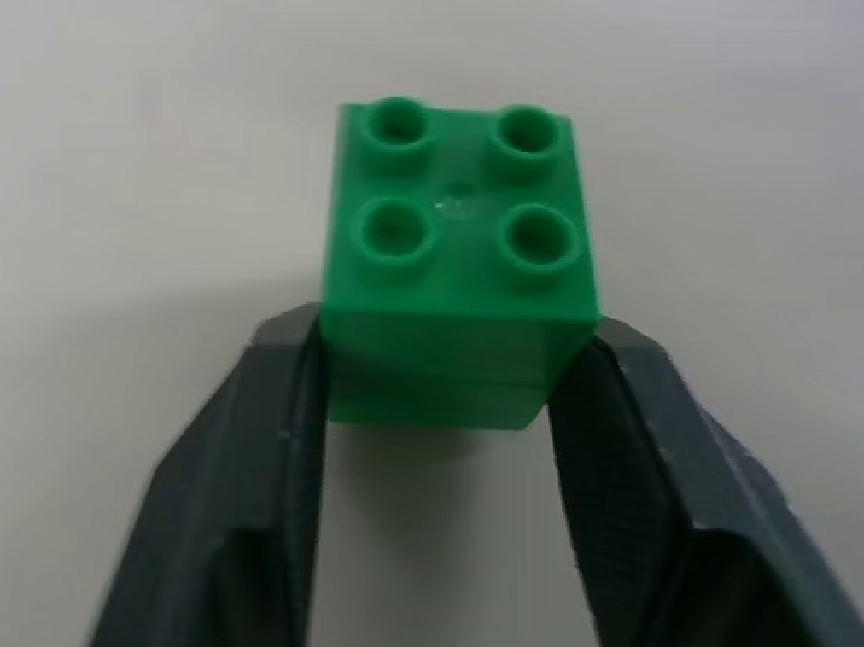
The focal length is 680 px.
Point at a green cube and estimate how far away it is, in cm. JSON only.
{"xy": [461, 306], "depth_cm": 7.5}
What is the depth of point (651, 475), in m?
0.06
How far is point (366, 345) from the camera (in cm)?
8.3
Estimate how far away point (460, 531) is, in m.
0.09
